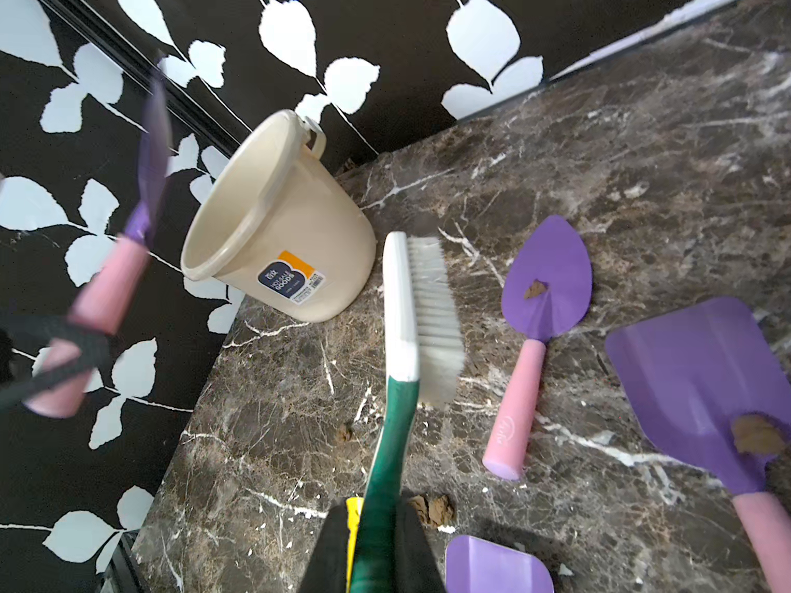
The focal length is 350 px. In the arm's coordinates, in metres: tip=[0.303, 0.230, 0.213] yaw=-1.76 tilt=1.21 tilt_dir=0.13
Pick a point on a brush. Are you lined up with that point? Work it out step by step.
Brush: at (401, 323)
Where the gripper would land, going straight down: (370, 518)
Offset right in the picture ≈ 0.009 m
Offset up in the picture ≈ 0.062 m
Picture right, in the arm's axes = (cos(yaw), sin(yaw)) = (cos(-1.76), sin(-1.76)) = (-0.188, -0.982)
Picture up, in the arm's axes = (-sin(yaw), cos(yaw)) = (0.982, -0.188)
Move = offset right × picture right + offset up × picture up = 0.009 × (-0.188, -0.982) + 0.062 × (0.982, -0.188) = (0.059, -0.020) m
New position = tip + move = (0.303, 0.230) + (0.059, -0.020) = (0.362, 0.210) m
Length of the move = √(0.059² + (-0.020)²) = 0.062 m
Lined up (within 0.02 m)? 0.062 ≥ 0.02, so no
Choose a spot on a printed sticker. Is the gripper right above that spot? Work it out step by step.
Printed sticker: at (289, 279)
Where the gripper would land, going straight down: (370, 518)
Offset right in the picture ≈ -0.197 m
Offset up in the picture ≈ 0.257 m
Picture right, in the arm's axes = (cos(yaw), sin(yaw)) = (cos(-1.76), sin(-1.76)) = (-0.188, -0.982)
Picture up, in the arm's axes = (-sin(yaw), cos(yaw)) = (0.982, -0.188)
Move = offset right × picture right + offset up × picture up = -0.197 × (-0.188, -0.982) + 0.257 × (0.982, -0.188) = (0.289, 0.145) m
New position = tip + move = (0.303, 0.230) + (0.289, 0.145) = (0.592, 0.375) m
Length of the move = √(0.289² + 0.145²) = 0.323 m
Lined up (within 0.02 m)? 0.323 ≥ 0.02, so no
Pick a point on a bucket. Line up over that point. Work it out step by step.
Bucket: at (306, 226)
Where the gripper would land, going straight down: (370, 518)
Offset right in the picture ≈ -0.147 m
Offset up in the picture ≈ 0.285 m
Picture right, in the arm's axes = (cos(yaw), sin(yaw)) = (cos(-1.76), sin(-1.76)) = (-0.188, -0.982)
Picture up, in the arm's axes = (-sin(yaw), cos(yaw)) = (0.982, -0.188)
Move = offset right × picture right + offset up × picture up = -0.147 × (-0.188, -0.982) + 0.285 × (0.982, -0.188) = (0.308, 0.091) m
New position = tip + move = (0.303, 0.230) + (0.308, 0.091) = (0.611, 0.321) m
Length of the move = √(0.308² + 0.091²) = 0.321 m
Lined up already (within 0.02 m)? 0.321 ≥ 0.02, so no
